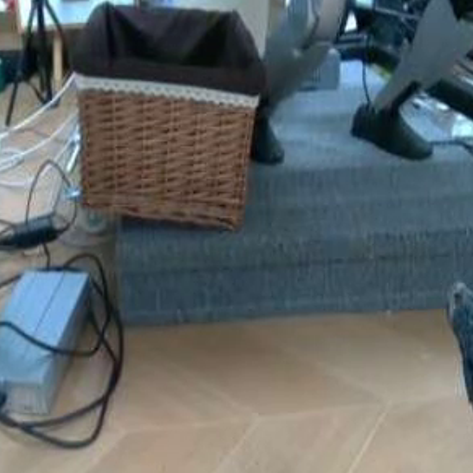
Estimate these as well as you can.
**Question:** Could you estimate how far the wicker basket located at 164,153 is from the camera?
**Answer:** 34.7 inches

